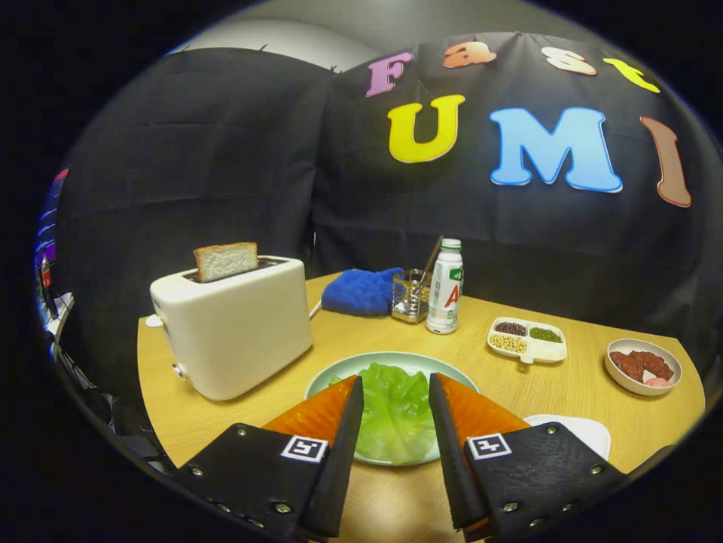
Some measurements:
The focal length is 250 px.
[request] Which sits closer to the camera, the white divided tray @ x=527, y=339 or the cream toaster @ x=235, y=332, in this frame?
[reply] The cream toaster
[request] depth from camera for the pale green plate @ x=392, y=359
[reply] About 13.2 inches
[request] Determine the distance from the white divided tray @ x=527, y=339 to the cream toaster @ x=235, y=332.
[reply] About 18.4 inches
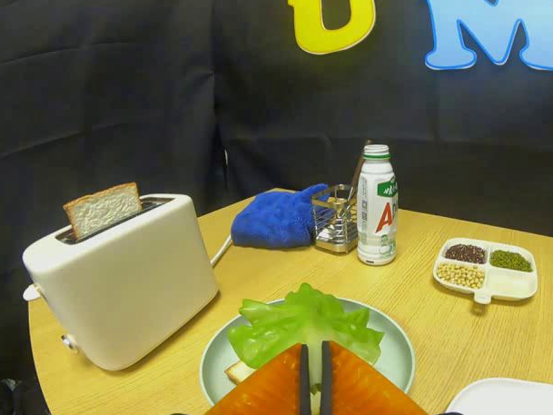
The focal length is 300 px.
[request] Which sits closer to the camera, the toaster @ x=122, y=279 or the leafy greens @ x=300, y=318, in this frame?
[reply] The leafy greens
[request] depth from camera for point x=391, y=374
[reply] About 8.6 inches
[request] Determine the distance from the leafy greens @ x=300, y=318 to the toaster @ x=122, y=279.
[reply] About 8.0 inches
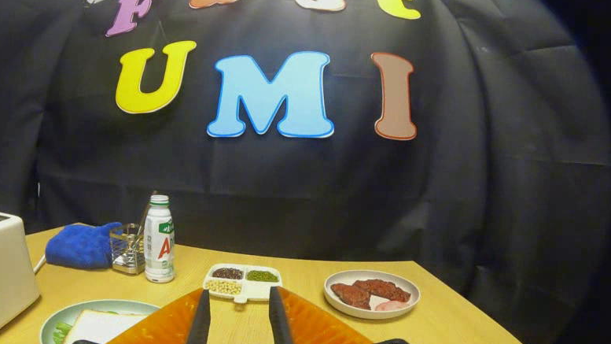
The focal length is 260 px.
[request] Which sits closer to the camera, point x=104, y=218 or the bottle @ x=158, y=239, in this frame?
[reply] The bottle @ x=158, y=239
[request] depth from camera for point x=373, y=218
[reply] About 27.4 inches
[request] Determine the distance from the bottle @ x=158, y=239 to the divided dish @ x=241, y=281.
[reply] About 7.6 inches
